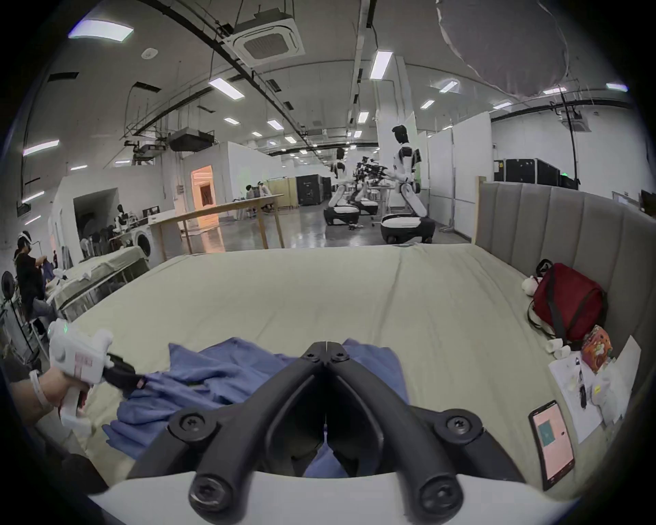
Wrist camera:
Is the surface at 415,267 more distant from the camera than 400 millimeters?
yes
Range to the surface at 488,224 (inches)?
28.9 inches
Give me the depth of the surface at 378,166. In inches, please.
79.5 inches
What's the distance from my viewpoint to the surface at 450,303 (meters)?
0.451 meters
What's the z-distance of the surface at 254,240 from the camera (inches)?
146.6 inches
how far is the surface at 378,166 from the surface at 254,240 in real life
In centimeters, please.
275.8 centimeters
